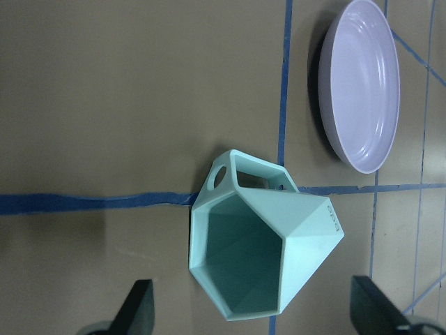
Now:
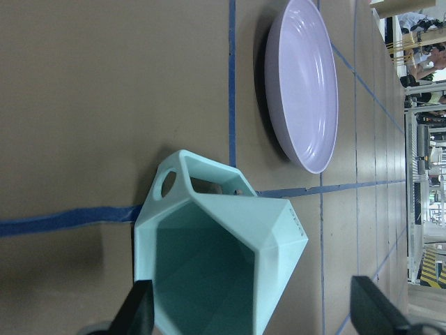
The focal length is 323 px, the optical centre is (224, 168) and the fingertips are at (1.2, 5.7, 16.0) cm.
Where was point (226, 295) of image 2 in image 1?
[263, 273]
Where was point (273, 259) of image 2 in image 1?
[300, 248]
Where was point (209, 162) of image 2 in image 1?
[256, 160]
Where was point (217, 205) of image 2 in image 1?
[256, 198]
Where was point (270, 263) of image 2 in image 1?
[297, 251]
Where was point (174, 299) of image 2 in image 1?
[221, 271]
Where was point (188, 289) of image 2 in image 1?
[233, 266]
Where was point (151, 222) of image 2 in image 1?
[204, 207]
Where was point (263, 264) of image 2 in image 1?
[289, 251]
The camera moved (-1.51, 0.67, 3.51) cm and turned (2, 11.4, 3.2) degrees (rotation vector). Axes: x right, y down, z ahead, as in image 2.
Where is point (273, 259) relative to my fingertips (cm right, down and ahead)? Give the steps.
Same point in image 1: (300, 248)
Lens distortion: small
Corrected for the turn = (300, 248) rotated by (-2, -11.4, -3.2) degrees = (239, 255)
Shift in x = 239 − 273 = -34 px
Pixels from centre = 239 − 224 = 15 px
Depth = (focal length × move right − pixels from centre × move ahead) ÷ shift = (323 × (-1.51) − 15 × 3.51) ÷ (-34) = (-487.73 − 52.65) ÷ (-34) = -540.38 ÷ (-34) = 15.9 cm
Right of the camera = (x − centre x) × depth ÷ focal length = (273 − 224) × 15.9 ÷ 323 = 2.4 cm
Down from the camera = (y − centre y) × depth ÷ focal length = (259 − 168) × 15.9 ÷ 323 = 4.5 cm
From the fingertips = (right, down, depth) − fingertips = (2.4, 4.5, 15.9) − (1.2, 5.7, 16.0) = (1.2, -1.2, -0.1) cm
If I closed now, would that point be between the fingertips? maybe
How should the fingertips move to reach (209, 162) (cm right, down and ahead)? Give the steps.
Same point in image 1: (256, 160)
Lens distortion: small
Corrected for the turn = (256, 160) rotated by (-2, -11.4, -3.2) degrees = (191, 171)
Shift in x = 191 − 209 = -18 px
Pixels from centre = 191 − 224 = -33 px
Depth = (focal length × move right − pixels from centre × move ahead) ÷ shift = (323 × (-1.51) − (-33) × 3.51) ÷ (-18) = (-487.73 − (-115.83)) ÷ (-18) = -371.9 ÷ (-18) = 20.7 cm
Right of the camera = (x − centre x) × depth ÷ focal length = (209 − 224) × 20.7 ÷ 323 = -1.0 cm
Down from the camera = (y − centre y) × depth ÷ focal length = (162 − 168) × 20.7 ÷ 323 = -0.4 cm
From the fingertips = (right, down, depth) − fingertips = (-1.0, -0.4, 20.7) − (1.2, 5.7, 16.0) = (-2.2, -6.1, 4.7) cm
If I closed now, would that point be between the fingertips? no
